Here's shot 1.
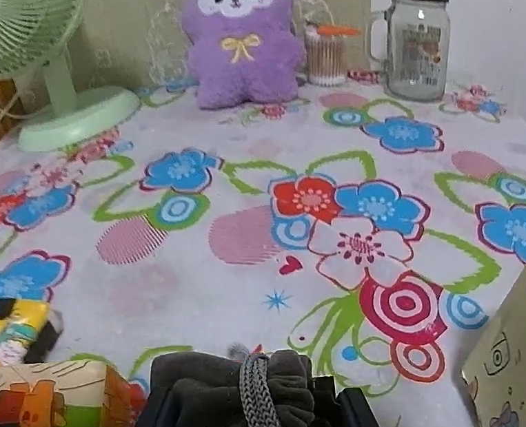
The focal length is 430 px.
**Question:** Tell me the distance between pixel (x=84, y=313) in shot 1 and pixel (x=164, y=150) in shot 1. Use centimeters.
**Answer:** 21.7

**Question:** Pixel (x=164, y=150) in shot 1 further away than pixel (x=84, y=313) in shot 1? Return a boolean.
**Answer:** True

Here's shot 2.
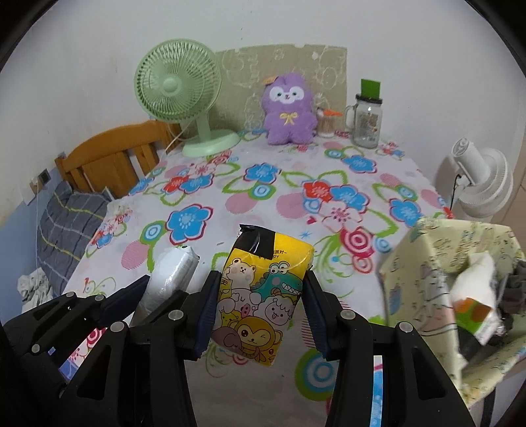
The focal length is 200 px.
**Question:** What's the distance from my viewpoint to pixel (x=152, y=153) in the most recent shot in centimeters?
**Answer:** 68.5

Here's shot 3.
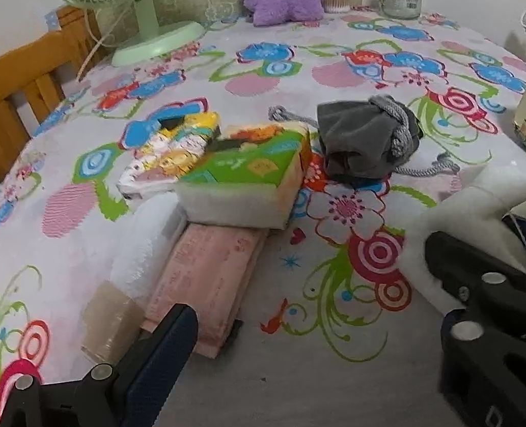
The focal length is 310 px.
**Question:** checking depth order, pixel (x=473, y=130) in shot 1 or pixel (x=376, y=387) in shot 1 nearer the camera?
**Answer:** pixel (x=376, y=387) in shot 1

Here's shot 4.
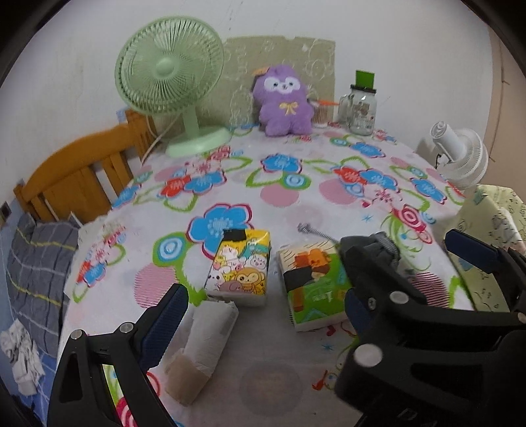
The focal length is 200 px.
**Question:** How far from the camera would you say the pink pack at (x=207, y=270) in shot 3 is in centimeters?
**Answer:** 14.0

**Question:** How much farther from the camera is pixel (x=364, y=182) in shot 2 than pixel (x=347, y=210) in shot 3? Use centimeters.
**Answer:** 18.6

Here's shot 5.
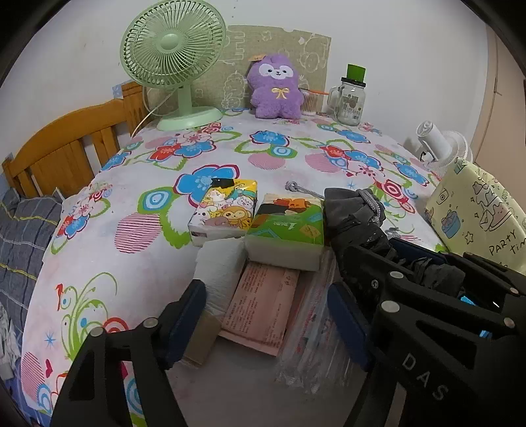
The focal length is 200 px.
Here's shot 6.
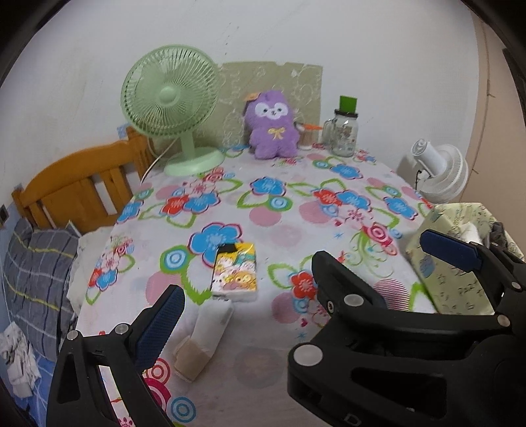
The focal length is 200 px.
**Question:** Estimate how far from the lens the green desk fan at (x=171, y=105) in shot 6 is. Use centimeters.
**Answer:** 31.8

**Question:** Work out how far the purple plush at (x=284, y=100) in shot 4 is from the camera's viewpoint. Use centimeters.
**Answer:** 41.4

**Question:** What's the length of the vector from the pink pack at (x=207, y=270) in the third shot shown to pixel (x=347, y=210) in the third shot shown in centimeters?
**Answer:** 7.9

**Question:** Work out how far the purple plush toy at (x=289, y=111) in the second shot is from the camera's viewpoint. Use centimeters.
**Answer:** 45.2

